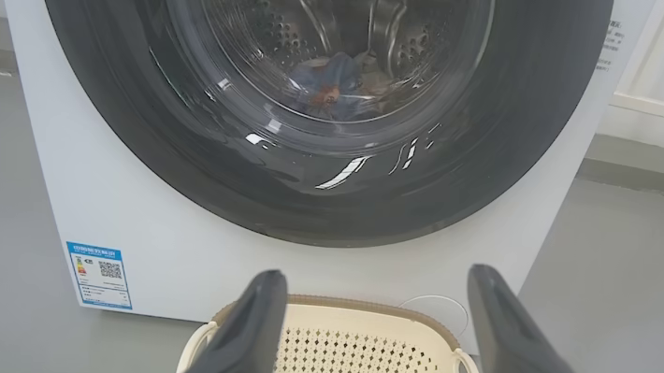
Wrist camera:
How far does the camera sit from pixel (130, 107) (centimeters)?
Approximately 43.9 centimeters.
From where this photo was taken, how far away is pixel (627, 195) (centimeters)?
Depth: 121.0 centimeters.
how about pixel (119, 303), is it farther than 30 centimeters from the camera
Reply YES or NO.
YES
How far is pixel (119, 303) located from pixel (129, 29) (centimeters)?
Best guess: 37.4 centimeters.
